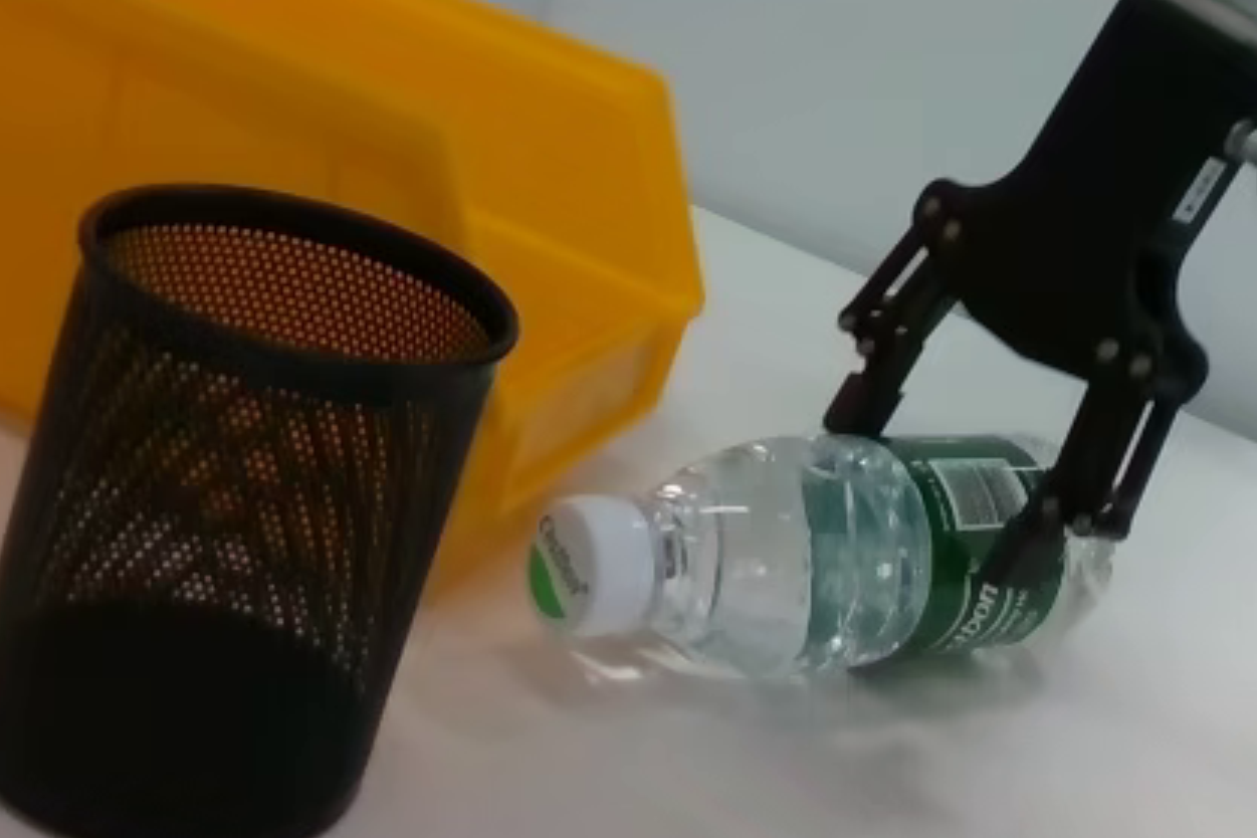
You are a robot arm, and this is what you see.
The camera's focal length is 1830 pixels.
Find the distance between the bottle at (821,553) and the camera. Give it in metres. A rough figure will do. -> 0.46 m.
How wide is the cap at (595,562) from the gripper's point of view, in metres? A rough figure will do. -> 0.03 m.
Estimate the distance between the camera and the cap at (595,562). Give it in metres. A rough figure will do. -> 0.42 m.
